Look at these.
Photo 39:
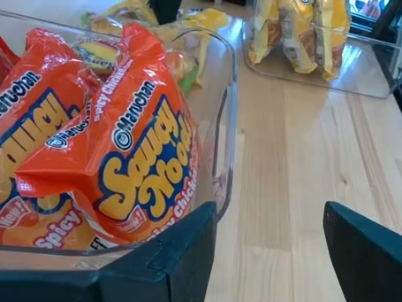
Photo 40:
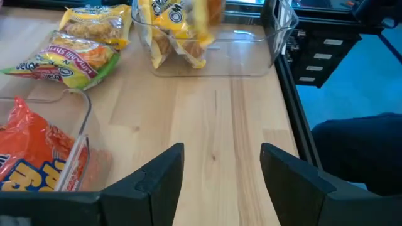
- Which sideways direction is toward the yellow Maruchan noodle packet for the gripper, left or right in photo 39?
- right
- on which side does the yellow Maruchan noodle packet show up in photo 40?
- left
